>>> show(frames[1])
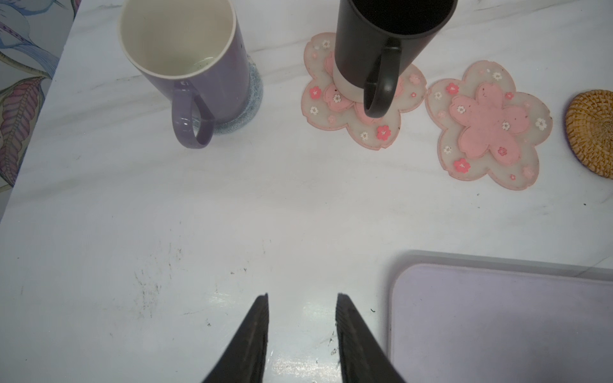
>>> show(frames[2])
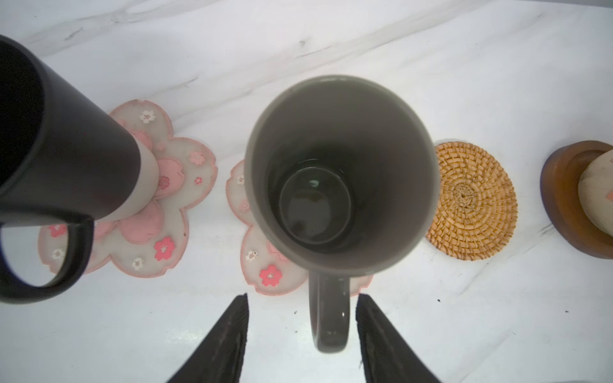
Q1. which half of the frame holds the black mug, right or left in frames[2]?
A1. Left.

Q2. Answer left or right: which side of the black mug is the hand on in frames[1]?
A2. Left.

